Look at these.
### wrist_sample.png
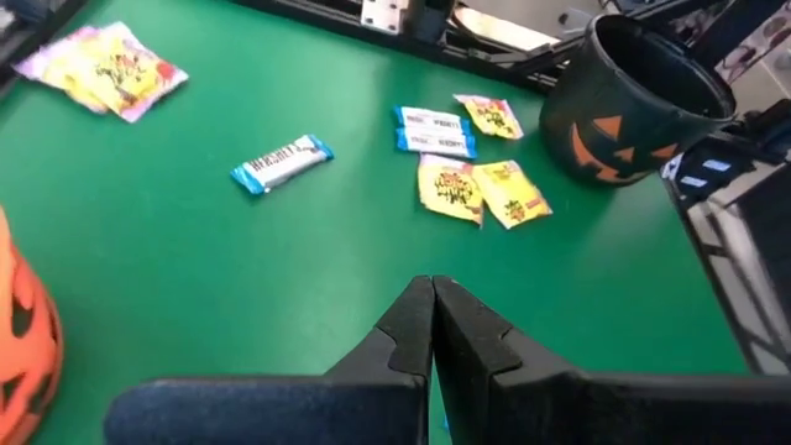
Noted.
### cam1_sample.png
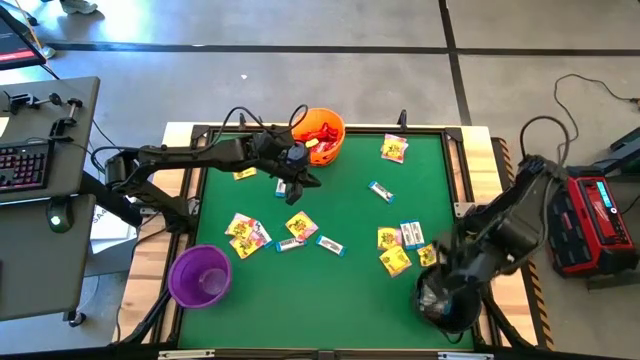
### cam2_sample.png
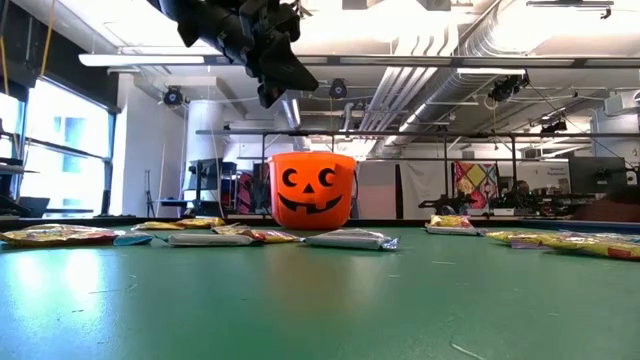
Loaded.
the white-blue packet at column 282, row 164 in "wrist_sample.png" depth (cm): 35.8
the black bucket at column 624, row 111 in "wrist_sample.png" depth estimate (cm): 38.2
